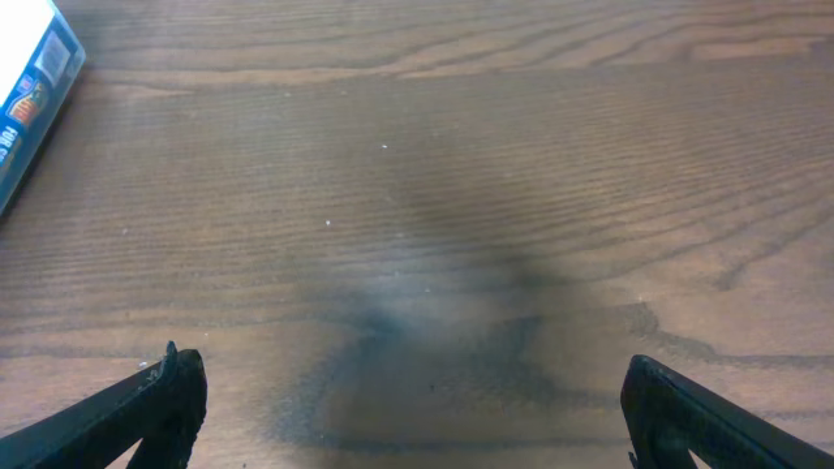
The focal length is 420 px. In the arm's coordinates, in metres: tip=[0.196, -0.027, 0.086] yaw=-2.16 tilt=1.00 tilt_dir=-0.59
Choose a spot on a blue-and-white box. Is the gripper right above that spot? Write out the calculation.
Blue-and-white box: at (42, 51)
Where the gripper would land: (411, 441)
Error right in the picture: about -0.227 m
Error up in the picture: about 0.206 m
Picture right, in the arm's axes = (cos(yaw), sin(yaw)) = (cos(-2.16), sin(-2.16)) = (-0.556, -0.831)
Picture up, in the arm's axes = (-sin(yaw), cos(yaw)) = (0.831, -0.556)
Move = error right * picture right + error up * picture up = -0.227 * (-0.556, -0.831) + 0.206 * (0.831, -0.556) = (0.297, 0.074) m
Goal = tip + move = (0.196, -0.027) + (0.297, 0.074) = (0.493, 0.047) m
Length of the move = sqrt(0.297^2 + 0.074^2) = 0.306 m
Lined up (within 0.02 m)? 0.306 >= 0.02, so no
